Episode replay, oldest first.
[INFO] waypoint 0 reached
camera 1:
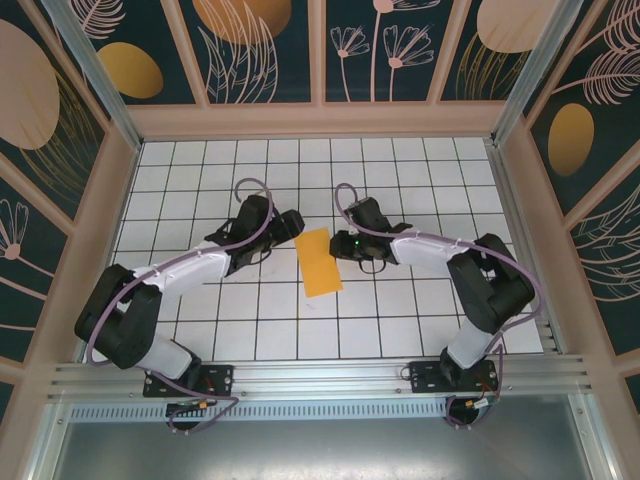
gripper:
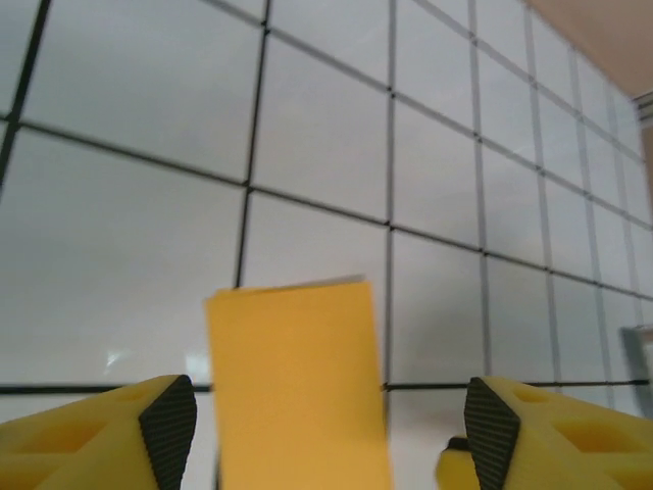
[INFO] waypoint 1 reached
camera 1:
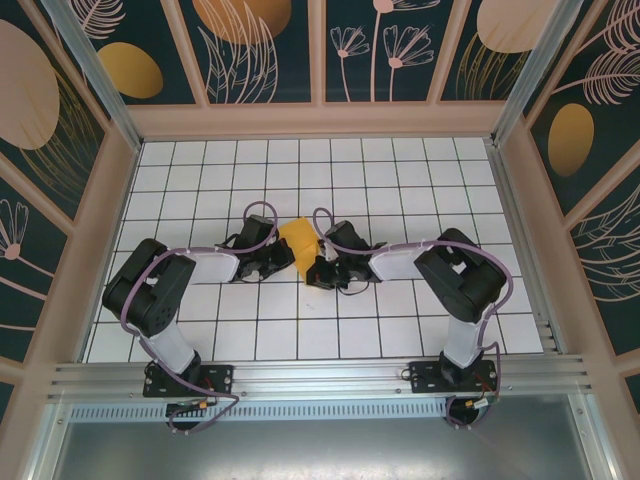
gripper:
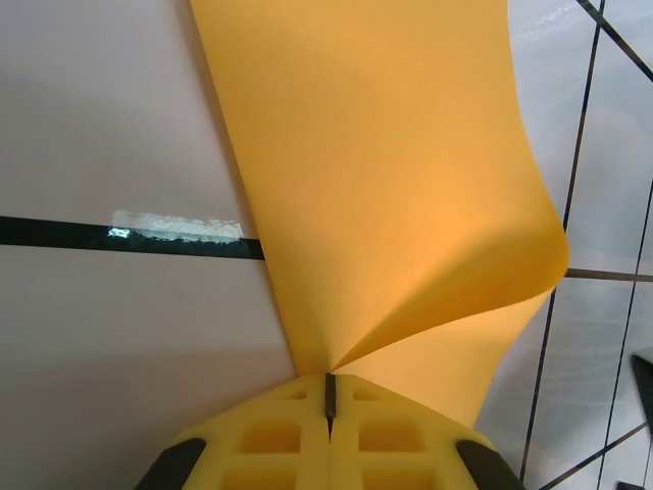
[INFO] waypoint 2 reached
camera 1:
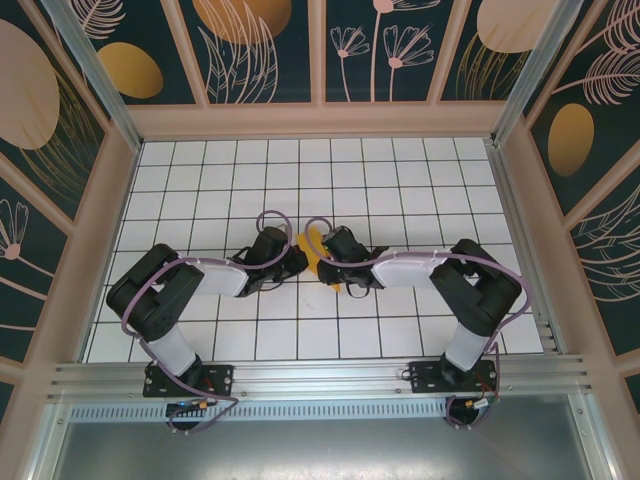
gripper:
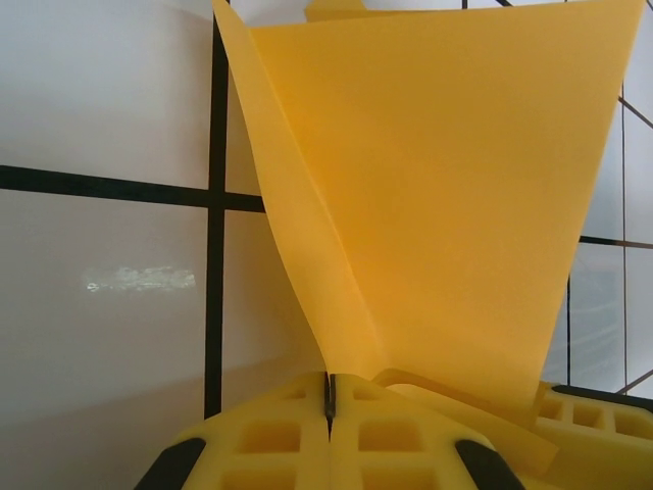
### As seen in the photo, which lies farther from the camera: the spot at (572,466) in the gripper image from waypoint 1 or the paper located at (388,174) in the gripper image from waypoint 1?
The spot at (572,466) in the gripper image from waypoint 1.

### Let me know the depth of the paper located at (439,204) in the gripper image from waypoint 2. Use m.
About 0.098 m.

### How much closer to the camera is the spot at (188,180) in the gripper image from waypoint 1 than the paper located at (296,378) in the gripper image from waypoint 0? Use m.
0.137 m.

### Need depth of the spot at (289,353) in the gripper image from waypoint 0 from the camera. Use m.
About 0.208 m.

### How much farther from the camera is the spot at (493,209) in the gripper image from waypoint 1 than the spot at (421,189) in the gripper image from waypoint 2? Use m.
0.030 m.

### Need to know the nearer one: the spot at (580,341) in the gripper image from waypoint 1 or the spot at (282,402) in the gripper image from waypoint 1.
The spot at (282,402) in the gripper image from waypoint 1.

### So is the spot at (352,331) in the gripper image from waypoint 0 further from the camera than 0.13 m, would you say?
Yes.

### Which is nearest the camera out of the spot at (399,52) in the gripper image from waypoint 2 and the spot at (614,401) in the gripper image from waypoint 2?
The spot at (399,52) in the gripper image from waypoint 2.

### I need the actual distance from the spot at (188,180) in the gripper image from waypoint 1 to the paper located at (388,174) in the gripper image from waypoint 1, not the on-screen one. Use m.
About 0.049 m.

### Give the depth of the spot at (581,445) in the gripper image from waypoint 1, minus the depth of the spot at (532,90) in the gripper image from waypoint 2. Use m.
0.121 m.

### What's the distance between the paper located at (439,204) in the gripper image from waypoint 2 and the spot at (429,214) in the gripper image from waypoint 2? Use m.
About 0.003 m.

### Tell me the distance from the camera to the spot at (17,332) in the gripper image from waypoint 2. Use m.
About 0.068 m.

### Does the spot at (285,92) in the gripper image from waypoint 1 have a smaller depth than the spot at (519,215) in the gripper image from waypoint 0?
Yes.

